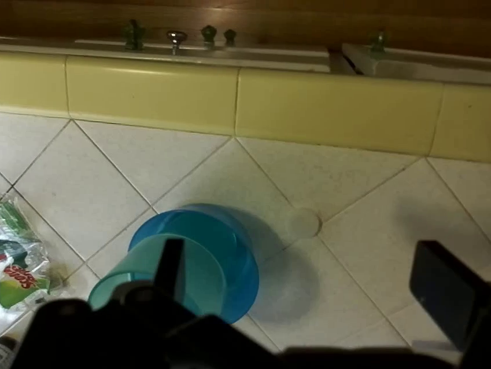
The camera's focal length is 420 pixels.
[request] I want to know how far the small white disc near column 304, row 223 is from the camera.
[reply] Around 38 centimeters.
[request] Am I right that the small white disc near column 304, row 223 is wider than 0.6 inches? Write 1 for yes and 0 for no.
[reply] 1
